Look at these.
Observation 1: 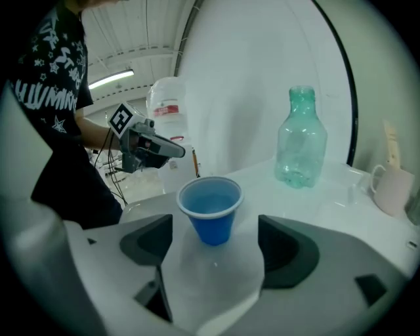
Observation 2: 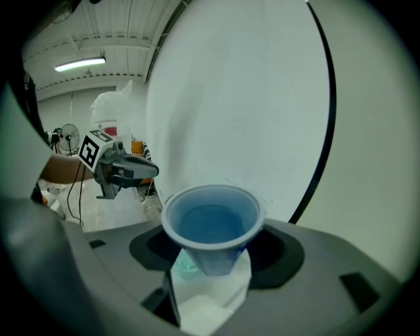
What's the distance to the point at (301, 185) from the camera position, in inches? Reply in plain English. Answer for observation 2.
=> The distance between the lens and the point at (301, 185) is 4.2 inches.
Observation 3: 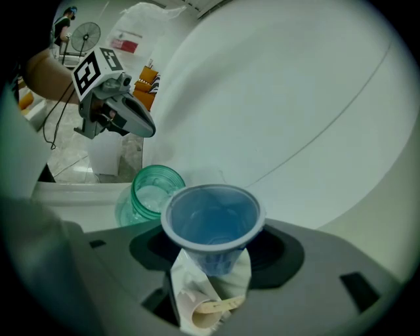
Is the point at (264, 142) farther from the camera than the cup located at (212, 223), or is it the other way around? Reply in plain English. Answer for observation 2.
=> Between the point at (264, 142) and the cup located at (212, 223), the greater distance from the camera belongs to the point at (264, 142).
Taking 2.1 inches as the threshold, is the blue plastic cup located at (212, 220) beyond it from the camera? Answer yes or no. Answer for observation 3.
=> yes
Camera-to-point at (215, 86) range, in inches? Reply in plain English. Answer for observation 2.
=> The point at (215, 86) sits 8.2 inches from the camera.
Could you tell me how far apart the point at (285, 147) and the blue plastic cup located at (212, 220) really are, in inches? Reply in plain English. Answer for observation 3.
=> The straight-line distance between the point at (285, 147) and the blue plastic cup located at (212, 220) is 5.2 inches.
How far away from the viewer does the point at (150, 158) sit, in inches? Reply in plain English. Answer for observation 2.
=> In camera coordinates, the point at (150, 158) has a depth of 60.5 inches.
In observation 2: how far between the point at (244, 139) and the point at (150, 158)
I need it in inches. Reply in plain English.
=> The real-world distance between the point at (244, 139) and the point at (150, 158) is approximately 69.7 inches.
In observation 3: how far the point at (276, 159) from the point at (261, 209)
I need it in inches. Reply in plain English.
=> From the point at (276, 159) to the point at (261, 209) it is 3.6 inches.
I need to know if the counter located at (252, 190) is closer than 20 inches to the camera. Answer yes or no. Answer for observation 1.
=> yes
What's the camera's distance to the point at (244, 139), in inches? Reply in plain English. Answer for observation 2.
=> The point at (244, 139) lies at roughly 6.9 inches from the camera.
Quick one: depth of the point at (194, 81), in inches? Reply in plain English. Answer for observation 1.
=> The camera is separated from the point at (194, 81) by 42.4 inches.
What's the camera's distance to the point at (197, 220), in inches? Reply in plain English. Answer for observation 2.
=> The distance from the camera to the point at (197, 220) comes out to 3.8 inches.
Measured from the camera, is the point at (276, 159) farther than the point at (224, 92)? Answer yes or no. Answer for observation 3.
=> no
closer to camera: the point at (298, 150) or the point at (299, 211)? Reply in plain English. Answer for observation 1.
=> Of the point at (298, 150) and the point at (299, 211), the camera is closer to the point at (299, 211).
